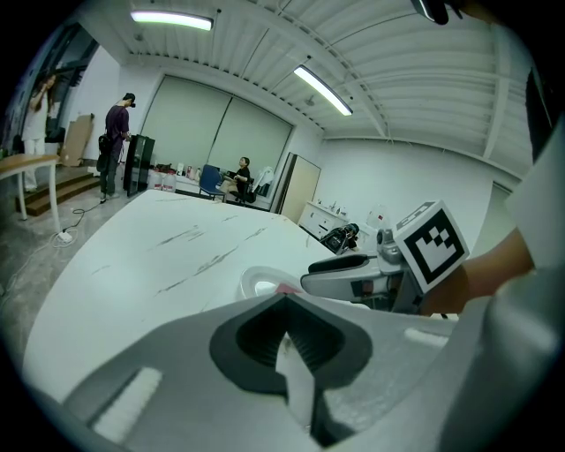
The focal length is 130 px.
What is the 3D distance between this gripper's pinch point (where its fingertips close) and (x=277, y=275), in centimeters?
15.8

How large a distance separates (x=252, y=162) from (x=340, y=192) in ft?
7.70

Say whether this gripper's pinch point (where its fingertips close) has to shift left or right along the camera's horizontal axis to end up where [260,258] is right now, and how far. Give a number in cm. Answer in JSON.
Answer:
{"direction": "left", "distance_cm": 6.5}

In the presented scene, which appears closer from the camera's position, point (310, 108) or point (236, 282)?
point (236, 282)

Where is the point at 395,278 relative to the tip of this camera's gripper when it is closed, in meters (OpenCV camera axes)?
(0.114, 0.004, 0.006)

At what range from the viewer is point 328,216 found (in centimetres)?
268.5

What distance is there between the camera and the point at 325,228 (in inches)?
106.31

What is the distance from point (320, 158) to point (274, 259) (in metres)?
3.96

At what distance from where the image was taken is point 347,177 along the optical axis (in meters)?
2.85

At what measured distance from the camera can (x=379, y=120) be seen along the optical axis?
1715 mm

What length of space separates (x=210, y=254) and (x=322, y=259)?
0.35m

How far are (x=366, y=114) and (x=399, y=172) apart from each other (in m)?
1.21

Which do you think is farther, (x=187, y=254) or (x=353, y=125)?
(x=353, y=125)

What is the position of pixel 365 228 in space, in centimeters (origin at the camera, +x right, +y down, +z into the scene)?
(140.1, 3.5, 207.0)

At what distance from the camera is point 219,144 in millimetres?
2749

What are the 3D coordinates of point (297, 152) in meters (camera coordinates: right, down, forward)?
(0.359, -2.014, 3.343)

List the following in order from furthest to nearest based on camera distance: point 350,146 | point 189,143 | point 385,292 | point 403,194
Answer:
point 350,146 > point 189,143 > point 403,194 > point 385,292

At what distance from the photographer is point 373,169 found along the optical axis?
2353 millimetres

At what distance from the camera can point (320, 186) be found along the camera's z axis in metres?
3.48

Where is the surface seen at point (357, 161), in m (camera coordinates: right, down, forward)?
(1.693, -1.470, 2.648)

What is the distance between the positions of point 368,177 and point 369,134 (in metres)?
0.96

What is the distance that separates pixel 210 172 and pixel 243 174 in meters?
0.74

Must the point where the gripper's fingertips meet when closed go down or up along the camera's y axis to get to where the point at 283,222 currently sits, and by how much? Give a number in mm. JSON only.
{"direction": "up", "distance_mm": 75}

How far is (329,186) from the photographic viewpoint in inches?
126.99

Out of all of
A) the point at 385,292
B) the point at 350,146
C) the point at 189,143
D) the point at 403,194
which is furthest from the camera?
the point at 350,146

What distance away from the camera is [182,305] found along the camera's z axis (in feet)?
0.45

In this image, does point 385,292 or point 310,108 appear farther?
point 310,108
